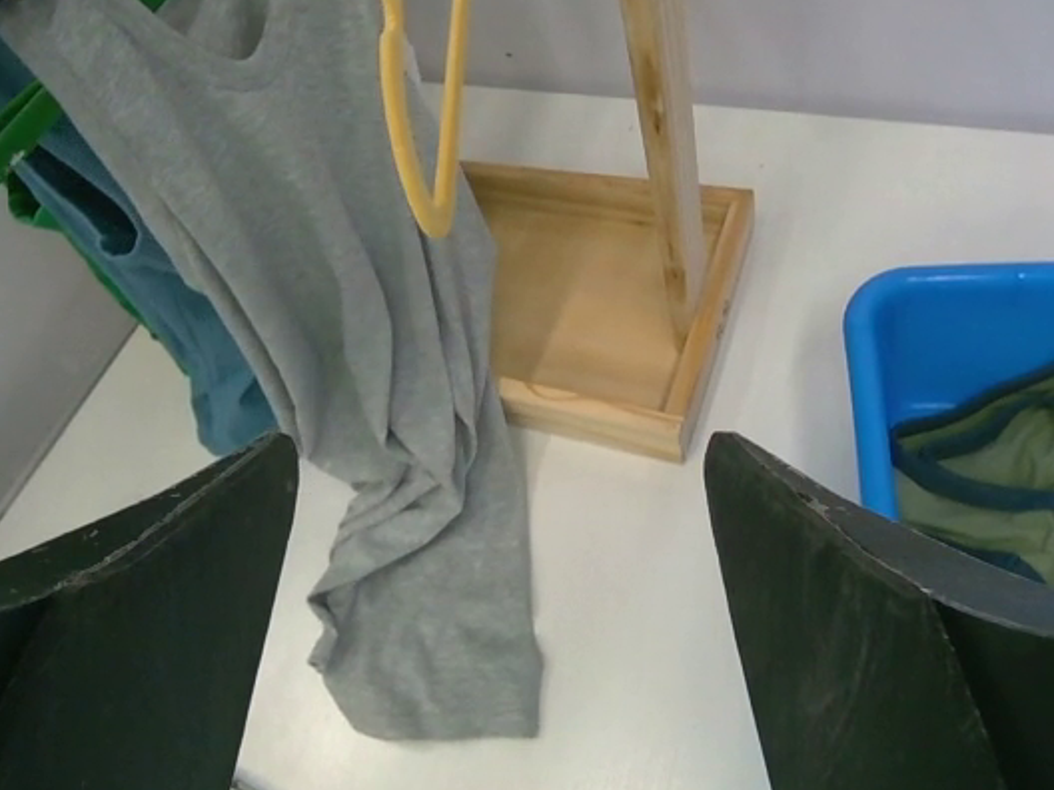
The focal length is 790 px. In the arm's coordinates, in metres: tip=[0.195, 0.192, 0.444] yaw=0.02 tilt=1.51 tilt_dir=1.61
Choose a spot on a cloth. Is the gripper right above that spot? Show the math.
Cloth: pixel (232, 104)
Going straight down, the gripper lands at: (681, 769)
Offset right in the image ≈ -0.174 m
Offset up in the image ≈ 0.273 m
Image right, in the arm's axes = (cos(yaw), sin(yaw)) = (cos(0.02), sin(0.02)) = (1.000, 0.020)
Image up, in the arm's axes = (-sin(yaw), cos(yaw)) = (-0.020, 1.000)
Move = offset right × image right + offset up × image up = -0.174 × (1.000, 0.020) + 0.273 × (-0.020, 1.000) = (-0.179, 0.270) m
New position = tip + move = (0.195, 0.192) + (-0.179, 0.270) = (0.016, 0.462) m
Distance to move = √((-0.179)² + 0.270²) = 0.324 m
Lined up (within 0.02 m)? 0.324 ≥ 0.02, so no
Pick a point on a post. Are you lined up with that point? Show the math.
Post: pixel (663, 112)
Going straight down, the gripper lands at: (681, 769)
Offset right in the image ≈ 0.048 m (measured in the arm's xy plane; from this camera angle, the point appears left of the landing spot)
Offset up in the image ≈ 0.284 m
Image right, in the arm's axes = (cos(yaw), sin(yaw)) = (cos(0.02), sin(0.02)) = (1.000, 0.020)
Image up, in the arm's axes = (-sin(yaw), cos(yaw)) = (-0.020, 1.000)
Move = offset right × image right + offset up × image up = 0.048 × (1.000, 0.020) + 0.284 × (-0.020, 1.000) = (0.042, 0.285) m
New position = tip + move = (0.195, 0.192) + (0.042, 0.285) = (0.237, 0.477) m
Distance to move = √(0.042² + 0.285²) = 0.288 m
Lined up (within 0.02 m)? 0.288 ≥ 0.02, so no
